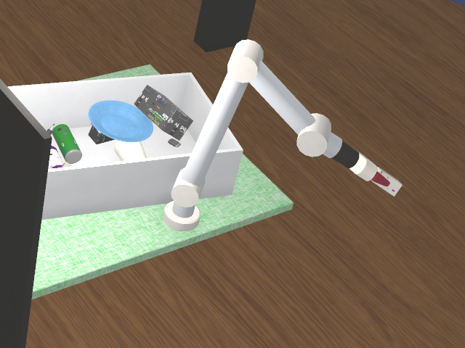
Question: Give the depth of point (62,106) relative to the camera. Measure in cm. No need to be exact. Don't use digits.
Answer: Three hundred thirty-nine centimetres

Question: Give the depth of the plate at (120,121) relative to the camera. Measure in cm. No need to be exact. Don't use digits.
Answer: Three hundred thirty-two centimetres

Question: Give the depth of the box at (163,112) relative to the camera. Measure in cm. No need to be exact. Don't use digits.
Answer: Three hundred twenty-five centimetres

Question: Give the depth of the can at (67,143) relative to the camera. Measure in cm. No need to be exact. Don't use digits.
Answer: Three hundred thirty-one centimetres

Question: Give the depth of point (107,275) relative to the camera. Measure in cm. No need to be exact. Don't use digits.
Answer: Four hundred twenty-four centimetres

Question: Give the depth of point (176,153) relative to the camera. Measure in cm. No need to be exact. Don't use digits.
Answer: Three hundred forty-six centimetres

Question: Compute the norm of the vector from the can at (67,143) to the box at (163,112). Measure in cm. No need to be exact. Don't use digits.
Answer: Thirty centimetres

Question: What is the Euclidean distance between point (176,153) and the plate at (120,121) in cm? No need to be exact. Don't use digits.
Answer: Twenty-three centimetres

